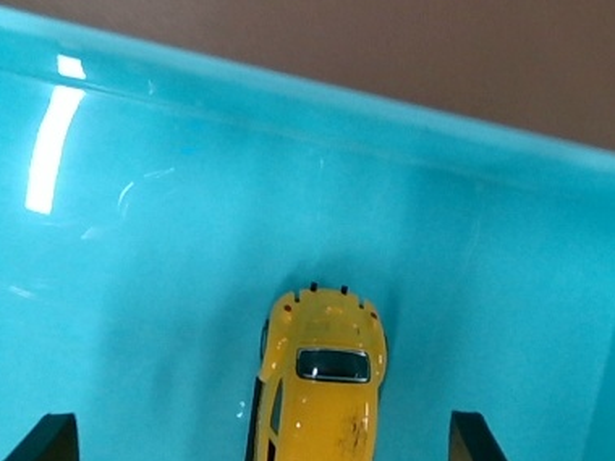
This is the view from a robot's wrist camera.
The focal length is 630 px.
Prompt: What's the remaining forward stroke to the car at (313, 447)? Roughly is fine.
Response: 4 centimeters.

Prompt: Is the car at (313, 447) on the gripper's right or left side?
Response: Right.

